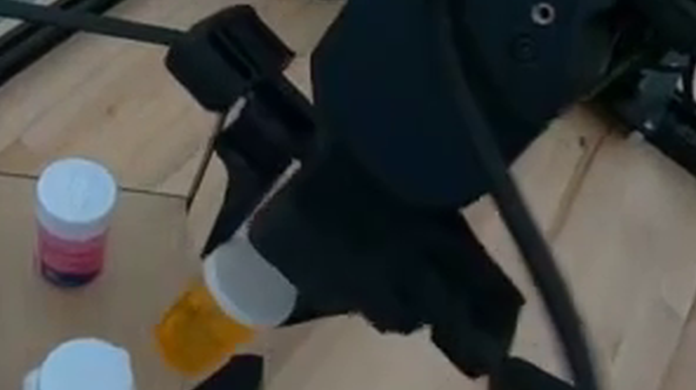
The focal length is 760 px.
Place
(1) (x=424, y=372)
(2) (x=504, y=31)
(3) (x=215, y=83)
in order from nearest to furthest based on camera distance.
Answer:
(2) (x=504, y=31), (3) (x=215, y=83), (1) (x=424, y=372)

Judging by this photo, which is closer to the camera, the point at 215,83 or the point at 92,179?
the point at 215,83

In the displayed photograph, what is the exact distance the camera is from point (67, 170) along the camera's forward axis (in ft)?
1.23

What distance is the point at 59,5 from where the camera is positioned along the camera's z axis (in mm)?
565

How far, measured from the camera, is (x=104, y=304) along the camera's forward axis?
0.42m

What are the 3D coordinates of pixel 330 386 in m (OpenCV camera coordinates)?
(-0.013, 0.127, 0.496)

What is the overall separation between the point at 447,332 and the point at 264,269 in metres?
0.09

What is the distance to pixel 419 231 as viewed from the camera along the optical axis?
0.814ft

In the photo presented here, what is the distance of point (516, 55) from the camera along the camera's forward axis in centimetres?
18.5

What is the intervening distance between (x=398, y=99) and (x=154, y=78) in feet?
1.38

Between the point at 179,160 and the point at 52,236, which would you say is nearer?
the point at 52,236

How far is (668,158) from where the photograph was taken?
2.490ft

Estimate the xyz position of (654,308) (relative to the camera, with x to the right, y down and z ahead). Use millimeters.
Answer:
(257, 97, 643)

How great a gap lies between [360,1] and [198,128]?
1.290 feet

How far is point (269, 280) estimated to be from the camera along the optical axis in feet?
1.10

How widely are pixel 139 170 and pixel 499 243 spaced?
287 mm

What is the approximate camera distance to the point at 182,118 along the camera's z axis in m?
0.57

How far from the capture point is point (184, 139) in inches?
22.09

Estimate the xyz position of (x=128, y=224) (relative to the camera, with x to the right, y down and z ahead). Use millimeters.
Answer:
(-134, 18, 456)

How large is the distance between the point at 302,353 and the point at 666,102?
1.536ft

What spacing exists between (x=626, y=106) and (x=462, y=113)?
60.4 centimetres

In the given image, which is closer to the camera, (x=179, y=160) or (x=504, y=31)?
(x=504, y=31)

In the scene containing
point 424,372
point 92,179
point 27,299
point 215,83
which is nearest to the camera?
point 215,83
